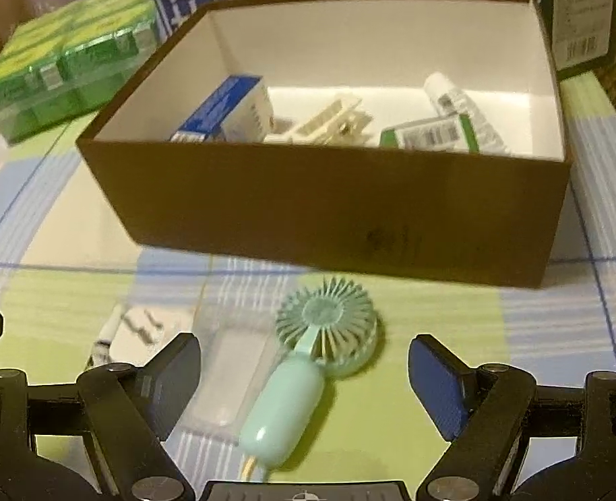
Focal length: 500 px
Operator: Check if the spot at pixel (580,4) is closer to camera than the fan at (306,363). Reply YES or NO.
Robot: NO.
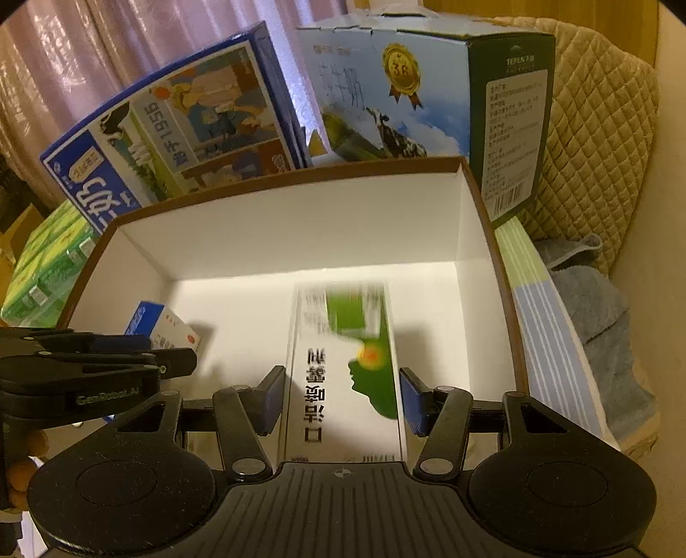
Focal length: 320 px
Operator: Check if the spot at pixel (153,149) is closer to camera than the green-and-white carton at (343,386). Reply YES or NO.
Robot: NO.
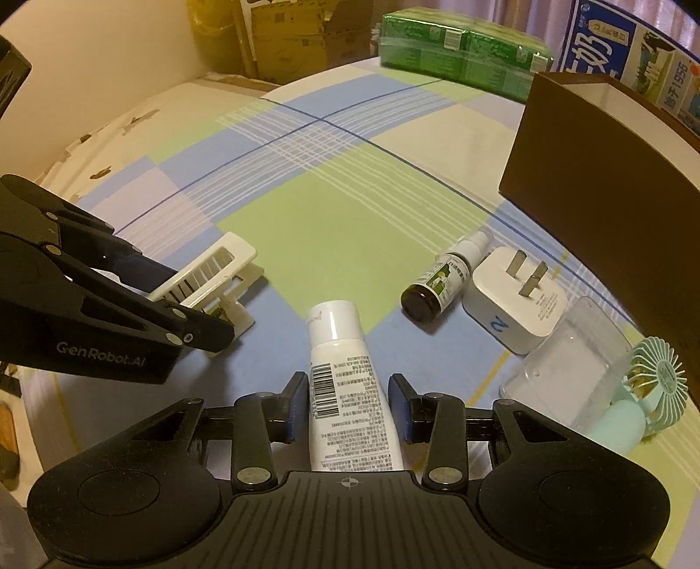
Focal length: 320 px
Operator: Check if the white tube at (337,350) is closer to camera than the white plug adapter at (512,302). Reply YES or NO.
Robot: YES.
